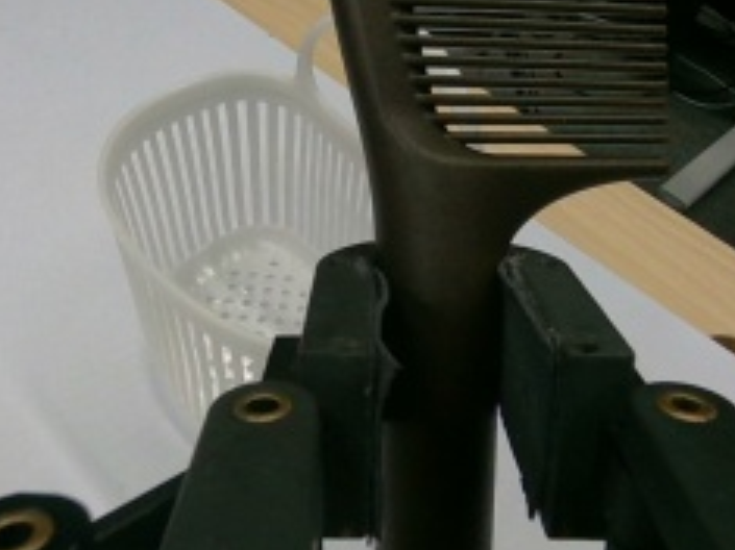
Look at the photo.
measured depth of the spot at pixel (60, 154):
0.356m
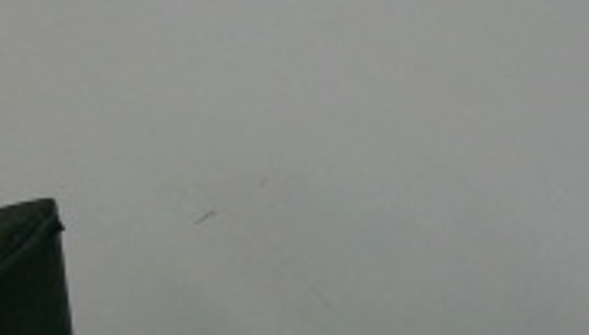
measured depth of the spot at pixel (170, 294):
0.184m
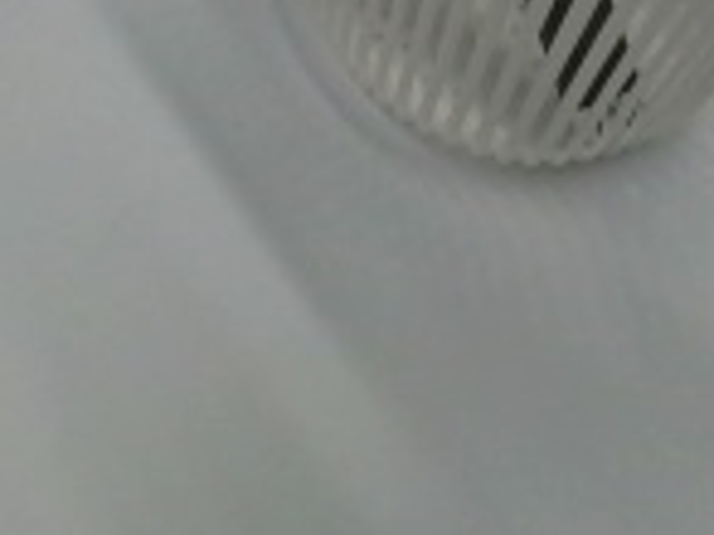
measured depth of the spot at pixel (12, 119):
0.253m
